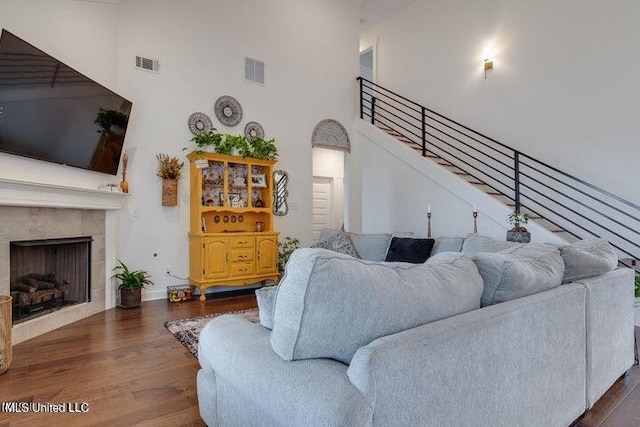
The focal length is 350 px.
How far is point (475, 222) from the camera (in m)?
4.396
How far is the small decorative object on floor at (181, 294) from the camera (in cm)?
435.2
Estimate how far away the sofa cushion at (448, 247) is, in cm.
383.6
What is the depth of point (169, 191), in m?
4.367
